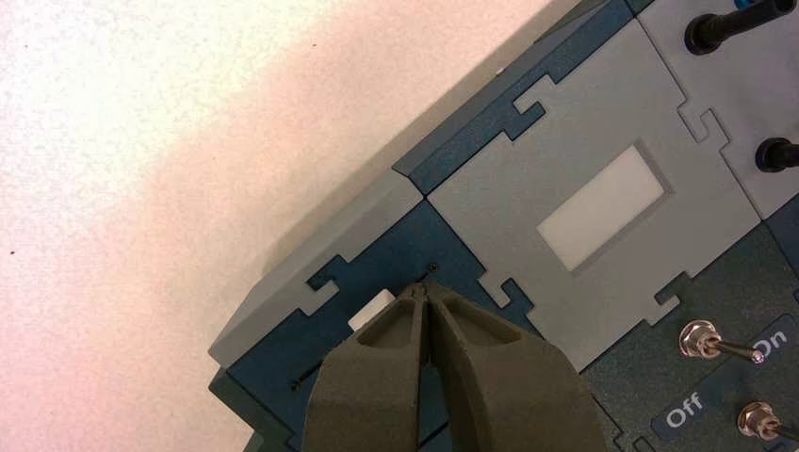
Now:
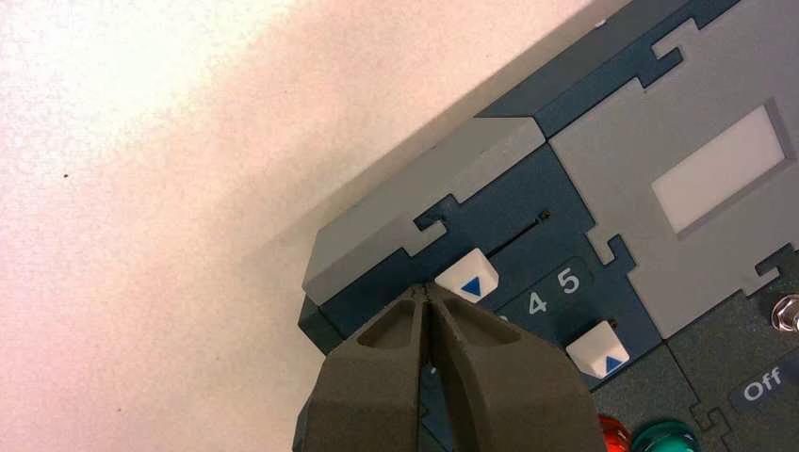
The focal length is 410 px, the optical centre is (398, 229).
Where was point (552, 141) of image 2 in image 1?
[430, 198]
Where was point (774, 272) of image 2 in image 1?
[675, 300]
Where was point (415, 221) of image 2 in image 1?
[309, 283]
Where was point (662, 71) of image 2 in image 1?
[527, 124]
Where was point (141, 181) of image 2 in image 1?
[85, 251]
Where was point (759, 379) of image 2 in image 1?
[680, 406]
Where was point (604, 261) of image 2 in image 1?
[500, 304]
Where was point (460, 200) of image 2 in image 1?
[348, 259]
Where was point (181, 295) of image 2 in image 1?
[131, 356]
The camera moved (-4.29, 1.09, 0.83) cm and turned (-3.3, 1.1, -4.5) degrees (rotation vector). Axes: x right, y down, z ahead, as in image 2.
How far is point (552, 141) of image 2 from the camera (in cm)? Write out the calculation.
Match in image 1: (430, 198)
Lens distortion: small
With the camera's turn undone = (430, 198) rotated by (3.3, -1.1, 4.5) degrees = (426, 177)
Parallax in x = 426 - 552 = -126 px
Pixels from centre = 426 - 398 = 28 px
Depth = (focal length × move right - pixels from centre × move ahead) / parallax = (410 × (-4.29) - 28 × 0.83) / (-126) = (-1758.9 - 23.24) / (-126) = -1782.14 / (-126) = 14.1 cm
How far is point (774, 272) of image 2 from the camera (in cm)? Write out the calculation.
Match in image 1: (675, 300)
Lens distortion: small
With the camera's turn undone = (675, 300) rotated by (3.3, -1.1, 4.5) degrees = (656, 296)
Parallax in x = 656 - 774 = -118 px
Pixels from centre = 656 - 398 = 258 px
Depth = (focal length × move right - pixels from centre × move ahead) / parallax = (410 × (-4.29) - 258 × 0.83) / (-118) = (-1758.9 - 214.14) / (-118) = -1973.04 / (-118) = 16.7 cm
